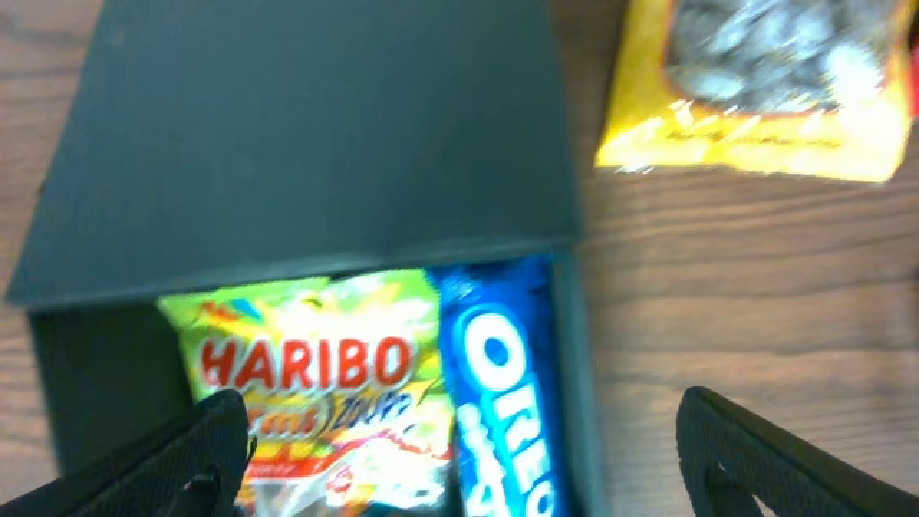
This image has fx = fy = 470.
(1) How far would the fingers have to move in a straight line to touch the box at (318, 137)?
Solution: 11.0 cm
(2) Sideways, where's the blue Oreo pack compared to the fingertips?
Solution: right by 1.5 cm
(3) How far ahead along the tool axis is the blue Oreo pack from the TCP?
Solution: 8.5 cm
